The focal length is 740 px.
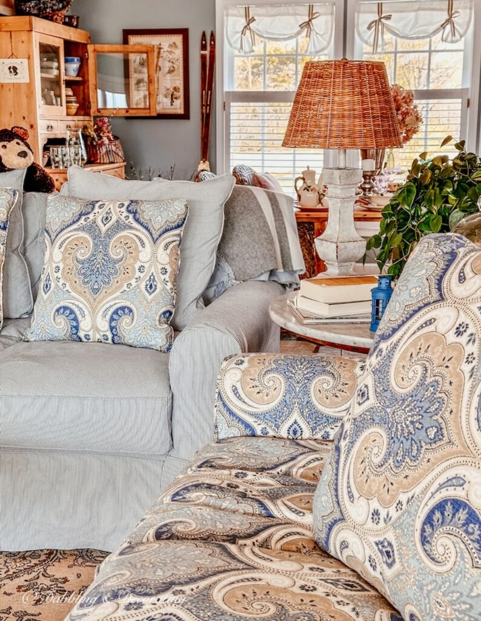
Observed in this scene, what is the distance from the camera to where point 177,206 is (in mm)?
2221

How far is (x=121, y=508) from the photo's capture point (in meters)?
2.01

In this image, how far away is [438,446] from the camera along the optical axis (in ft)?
2.98

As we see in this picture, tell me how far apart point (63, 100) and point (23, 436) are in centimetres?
362

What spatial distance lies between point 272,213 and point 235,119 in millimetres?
3156

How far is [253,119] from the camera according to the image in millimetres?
5535

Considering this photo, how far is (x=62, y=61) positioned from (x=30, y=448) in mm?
3683

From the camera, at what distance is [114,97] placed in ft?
17.9

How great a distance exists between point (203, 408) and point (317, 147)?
2.72ft

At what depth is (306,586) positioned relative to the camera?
0.95 metres

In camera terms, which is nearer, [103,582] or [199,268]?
[103,582]

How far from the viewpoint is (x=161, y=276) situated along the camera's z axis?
7.14 feet

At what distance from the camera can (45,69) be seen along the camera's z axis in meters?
4.80

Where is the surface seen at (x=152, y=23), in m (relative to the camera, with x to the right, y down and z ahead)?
(-0.66, -2.13, 5.49)

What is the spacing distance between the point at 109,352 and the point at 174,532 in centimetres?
104

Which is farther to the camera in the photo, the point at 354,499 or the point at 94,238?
the point at 94,238

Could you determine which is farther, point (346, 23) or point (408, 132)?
point (346, 23)

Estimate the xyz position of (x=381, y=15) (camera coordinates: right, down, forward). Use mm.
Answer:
(1001, -2094, 5242)

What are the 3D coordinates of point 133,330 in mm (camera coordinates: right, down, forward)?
(-316, 60, 2182)

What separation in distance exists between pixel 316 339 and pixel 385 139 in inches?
25.7

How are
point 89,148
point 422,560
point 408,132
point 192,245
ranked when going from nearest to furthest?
point 422,560 → point 192,245 → point 408,132 → point 89,148

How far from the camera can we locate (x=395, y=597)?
0.91 metres

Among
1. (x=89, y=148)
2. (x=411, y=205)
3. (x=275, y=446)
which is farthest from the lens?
(x=89, y=148)
